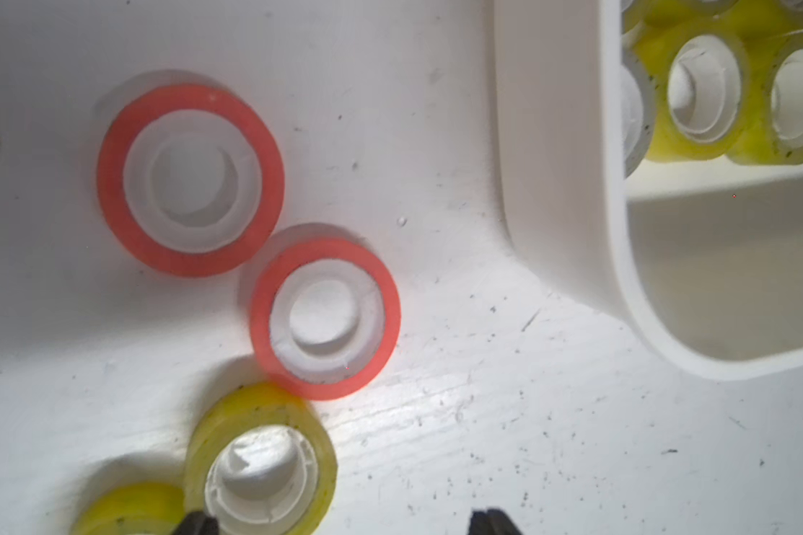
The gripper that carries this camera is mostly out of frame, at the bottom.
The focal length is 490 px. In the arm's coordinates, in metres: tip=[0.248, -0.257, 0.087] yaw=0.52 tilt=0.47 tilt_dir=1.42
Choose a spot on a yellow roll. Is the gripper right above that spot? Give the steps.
Yellow roll: at (790, 109)
Where the gripper would land: (291, 407)
Offset right in the image ≈ 0.211 m
Offset up in the image ≈ 0.096 m
Image right, in the arm's axes = (cos(yaw), sin(yaw)) = (cos(0.52), sin(0.52)) = (0.868, 0.497)
Image up, in the arm's axes = (-sin(yaw), cos(yaw)) = (-0.497, 0.868)
Move = offset right × image right + offset up × image up = 0.211 × (0.868, 0.497) + 0.096 × (-0.497, 0.868) = (0.135, 0.188) m
Goal = tip + move = (0.248, -0.257) + (0.135, 0.188) = (0.383, -0.069) m
Distance to move = √(0.135² + 0.188²) = 0.231 m
Lined up (within 0.02 m)? 0.231 ≥ 0.02, so no
